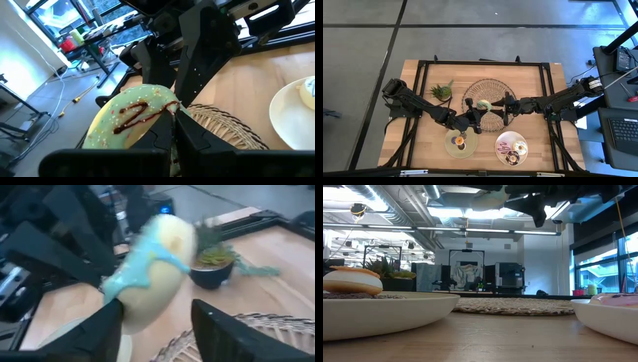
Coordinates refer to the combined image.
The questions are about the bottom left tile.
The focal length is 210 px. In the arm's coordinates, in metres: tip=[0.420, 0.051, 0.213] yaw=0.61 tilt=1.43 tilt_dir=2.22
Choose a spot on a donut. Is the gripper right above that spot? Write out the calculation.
Donut: at (149, 267)
Spot straight below the gripper: (157, 313)
Error right in the image ~ 0.002 m
Error up in the image ~ 0.003 m
Image right, in the arm's axes = (cos(yaw), sin(yaw)) = (cos(0.61), sin(0.61)) = (0.820, 0.573)
Image up, in the arm's axes = (-sin(yaw), cos(yaw)) = (-0.573, 0.820)
Move = error right * image right + error up * image up = 0.002 * (0.820, 0.573) + 0.003 * (-0.573, 0.820) = (0.000, 0.004) m
Goal = tip + move = (0.420, 0.051) + (0.000, 0.004) = (0.420, 0.055) m
Distance to move = sqrt(0.000**2 + 0.004**2) = 0.004 m
Lined up (within 0.02 m)? 0.004 < 0.02, so yes
